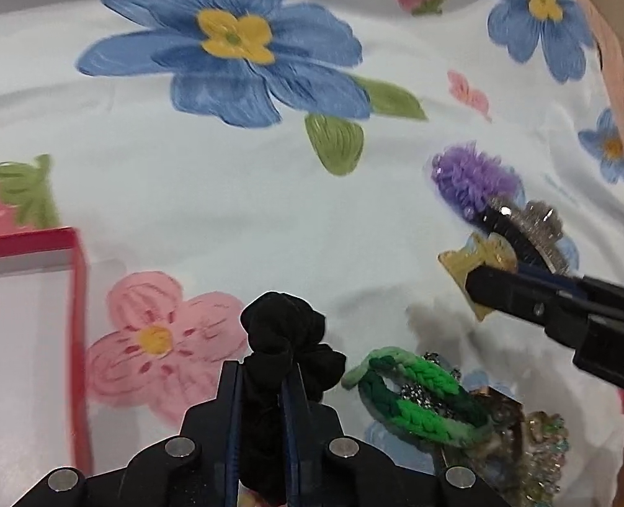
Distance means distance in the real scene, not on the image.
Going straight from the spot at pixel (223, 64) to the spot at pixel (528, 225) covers 287 millimetres.
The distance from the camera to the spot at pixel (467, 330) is 227 millimetres.
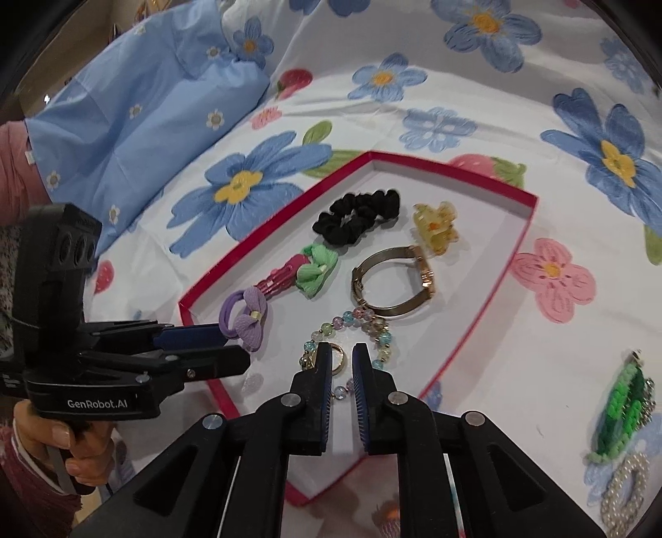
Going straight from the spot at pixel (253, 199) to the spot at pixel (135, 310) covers 215 millimetres.
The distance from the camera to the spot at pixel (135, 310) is 246 millimetres.
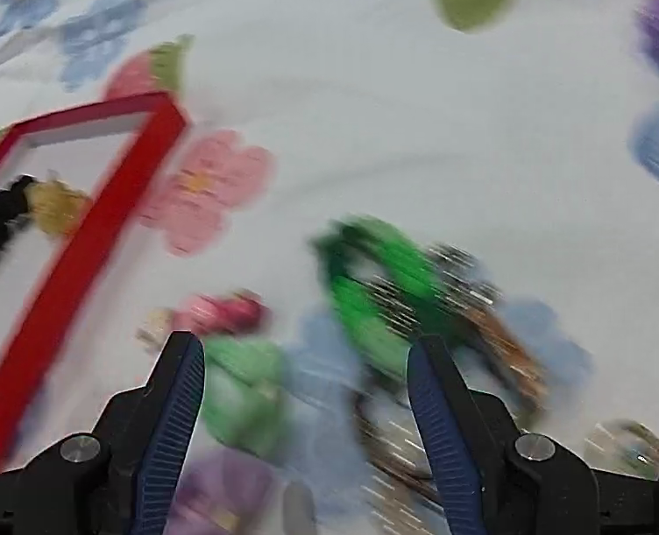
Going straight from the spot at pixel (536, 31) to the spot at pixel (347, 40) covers 108 millimetres.
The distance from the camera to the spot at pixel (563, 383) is 163 millimetres.
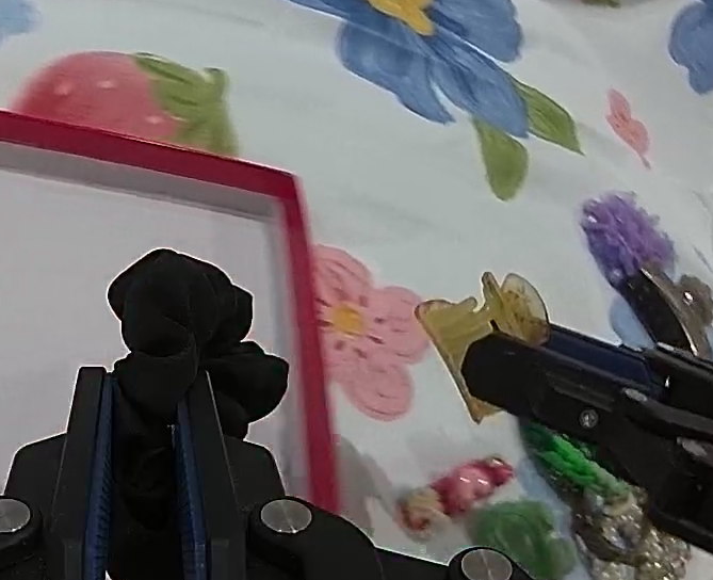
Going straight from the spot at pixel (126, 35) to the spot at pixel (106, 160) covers 84 millimetres.
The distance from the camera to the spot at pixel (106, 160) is 251 millimetres.
